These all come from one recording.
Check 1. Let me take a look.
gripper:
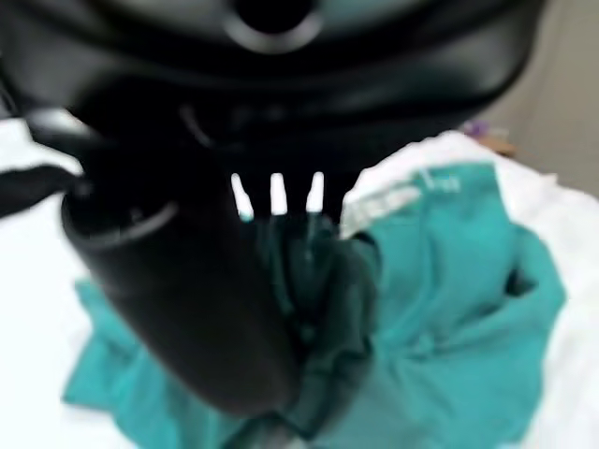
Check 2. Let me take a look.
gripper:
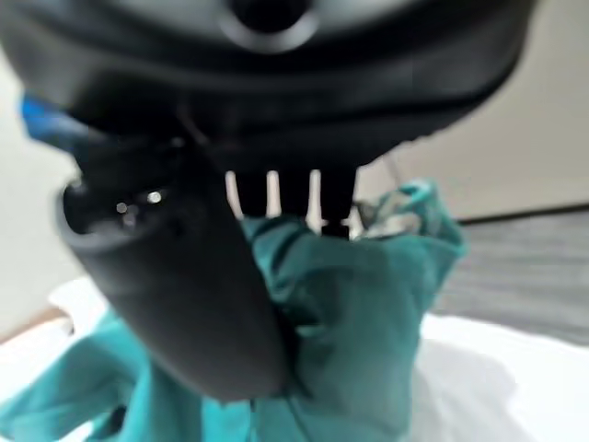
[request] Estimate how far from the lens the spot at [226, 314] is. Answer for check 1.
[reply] The distance from the camera to the spot at [226, 314] comes out to 6.3 cm.
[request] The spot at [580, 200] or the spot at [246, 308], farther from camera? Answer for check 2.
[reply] Between the spot at [580, 200] and the spot at [246, 308], the object deeper in the scene is the spot at [580, 200].
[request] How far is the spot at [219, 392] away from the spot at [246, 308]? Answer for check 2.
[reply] The straight-line distance between the spot at [219, 392] and the spot at [246, 308] is 3.0 cm.
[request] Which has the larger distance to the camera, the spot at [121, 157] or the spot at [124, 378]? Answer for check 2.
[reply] From the camera's viewpoint, the farther of the spot at [121, 157] and the spot at [124, 378] is the spot at [124, 378].
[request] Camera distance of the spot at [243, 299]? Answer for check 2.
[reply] From where the picture was taken, the spot at [243, 299] is about 6.6 cm away.
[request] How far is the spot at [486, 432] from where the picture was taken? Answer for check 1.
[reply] The spot at [486, 432] lies at roughly 11.8 cm from the camera.
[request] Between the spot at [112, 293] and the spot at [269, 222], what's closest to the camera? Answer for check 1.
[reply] Weighing the spot at [112, 293] against the spot at [269, 222] for camera distance, the nearer is the spot at [112, 293].
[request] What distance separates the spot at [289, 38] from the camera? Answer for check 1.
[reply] The depth of the spot at [289, 38] is 4.1 cm.
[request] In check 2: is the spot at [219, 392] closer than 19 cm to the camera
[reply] yes
